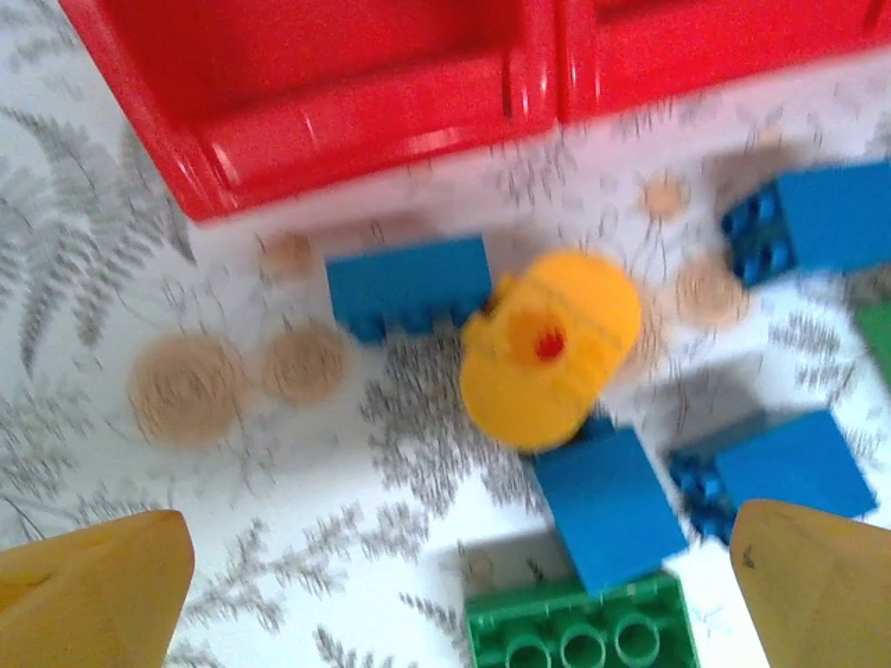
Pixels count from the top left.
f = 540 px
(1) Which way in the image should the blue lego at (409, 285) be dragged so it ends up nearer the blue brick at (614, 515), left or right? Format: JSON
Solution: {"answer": "right"}
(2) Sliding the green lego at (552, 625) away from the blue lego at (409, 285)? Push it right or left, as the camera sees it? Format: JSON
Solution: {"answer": "right"}
